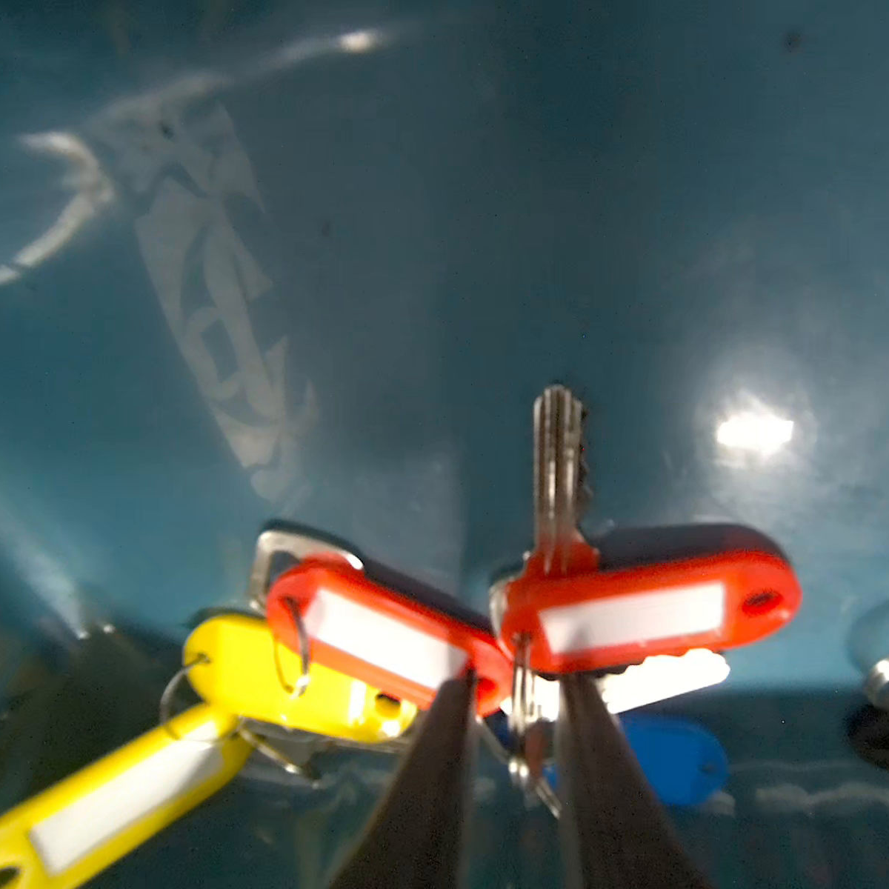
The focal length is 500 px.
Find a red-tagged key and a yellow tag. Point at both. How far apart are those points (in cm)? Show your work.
Red-tagged key: pixel (378, 637), depth ≈ 8.8 cm
Yellow tag: pixel (339, 708), depth ≈ 9.6 cm
Difference in the image plane ≈ 1.9 cm
Depth difference = 9.6 − 8.8 = 0.8 cm
Distance = √(difference in the image plane² + depth difference²) = √(1.9² + 0.8²) = 2.1 cm
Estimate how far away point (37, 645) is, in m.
0.093
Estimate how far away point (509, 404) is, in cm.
7.0
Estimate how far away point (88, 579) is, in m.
0.094
